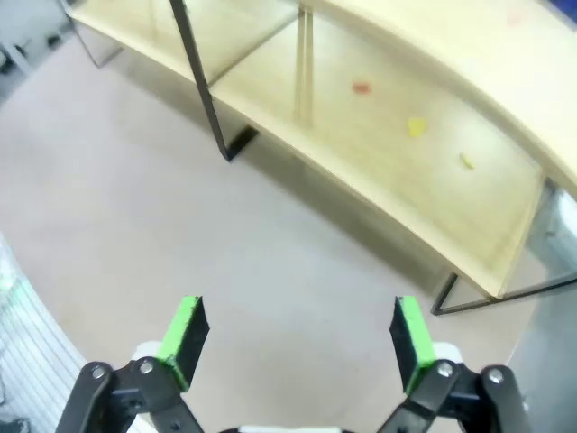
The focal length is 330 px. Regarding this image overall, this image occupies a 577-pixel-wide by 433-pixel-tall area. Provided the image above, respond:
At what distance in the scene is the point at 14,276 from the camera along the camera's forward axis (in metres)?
0.443

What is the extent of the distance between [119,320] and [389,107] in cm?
47.5

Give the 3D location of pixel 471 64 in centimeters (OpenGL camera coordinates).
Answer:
(10.1, 8.7, -14.5)

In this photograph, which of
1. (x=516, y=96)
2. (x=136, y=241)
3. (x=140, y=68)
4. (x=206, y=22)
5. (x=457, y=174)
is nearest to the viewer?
(x=516, y=96)

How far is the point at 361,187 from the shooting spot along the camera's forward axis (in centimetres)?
32.3

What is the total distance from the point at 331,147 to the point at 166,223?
0.284 meters

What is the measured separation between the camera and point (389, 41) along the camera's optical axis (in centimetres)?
15.5

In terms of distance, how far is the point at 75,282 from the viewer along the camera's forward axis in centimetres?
44.5

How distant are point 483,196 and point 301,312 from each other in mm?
281

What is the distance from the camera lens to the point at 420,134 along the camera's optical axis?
1.123 ft

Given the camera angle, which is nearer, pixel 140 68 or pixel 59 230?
pixel 59 230

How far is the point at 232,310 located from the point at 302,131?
10.25 inches

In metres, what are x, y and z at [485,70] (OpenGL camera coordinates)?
(0.109, 0.085, -0.144)

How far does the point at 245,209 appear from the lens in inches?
19.11

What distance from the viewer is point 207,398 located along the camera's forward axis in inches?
15.77

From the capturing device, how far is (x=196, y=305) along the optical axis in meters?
0.125

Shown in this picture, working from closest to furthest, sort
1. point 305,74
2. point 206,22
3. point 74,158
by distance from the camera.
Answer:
point 305,74 < point 206,22 < point 74,158

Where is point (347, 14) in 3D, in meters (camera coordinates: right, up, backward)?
(0.033, 0.118, -0.157)

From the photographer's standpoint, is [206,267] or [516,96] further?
[206,267]

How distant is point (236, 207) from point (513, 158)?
0.396 meters

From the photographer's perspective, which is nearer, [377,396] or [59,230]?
[377,396]

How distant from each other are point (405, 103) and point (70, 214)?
21.68 inches

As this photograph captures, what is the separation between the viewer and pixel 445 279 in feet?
1.495
